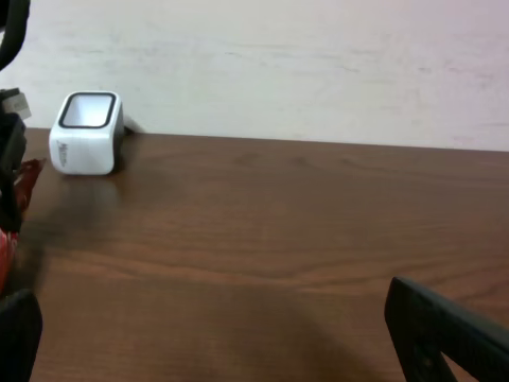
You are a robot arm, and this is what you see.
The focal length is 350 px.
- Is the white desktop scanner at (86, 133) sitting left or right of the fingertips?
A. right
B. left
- B.
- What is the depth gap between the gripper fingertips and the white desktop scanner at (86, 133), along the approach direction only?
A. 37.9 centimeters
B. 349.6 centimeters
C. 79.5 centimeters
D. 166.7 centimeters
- A.
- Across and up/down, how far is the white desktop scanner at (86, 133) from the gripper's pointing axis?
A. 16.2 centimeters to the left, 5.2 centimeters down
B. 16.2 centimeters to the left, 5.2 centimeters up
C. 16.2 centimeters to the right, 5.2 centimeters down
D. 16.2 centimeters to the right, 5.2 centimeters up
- A.
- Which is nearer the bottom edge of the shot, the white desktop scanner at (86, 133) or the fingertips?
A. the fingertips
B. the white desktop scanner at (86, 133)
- A.
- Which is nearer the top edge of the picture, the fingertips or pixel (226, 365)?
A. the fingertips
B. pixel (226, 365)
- A.
